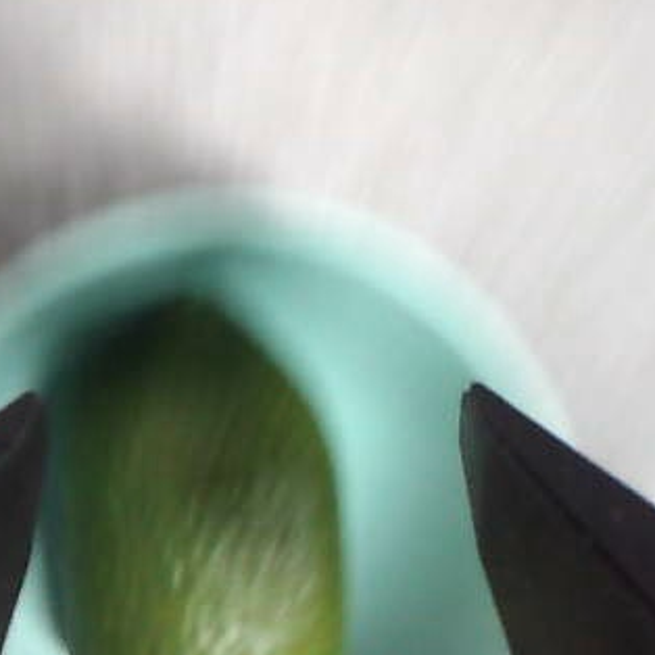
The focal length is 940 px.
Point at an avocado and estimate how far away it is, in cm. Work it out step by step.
Position in the image: (197, 547)
Edges: (59, 493), (334, 493)
Apparent size = 334 - 59 = 275 px
True size ~ 4.8 cm
Distance = focal length * true size / apparent size = 940 * 4.8 / 275 = 16.4 cm
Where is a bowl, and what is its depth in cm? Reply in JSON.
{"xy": [378, 332], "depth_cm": 19.3}
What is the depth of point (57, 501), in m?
0.172
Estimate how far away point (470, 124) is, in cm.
23.5
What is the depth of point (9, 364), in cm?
17.1
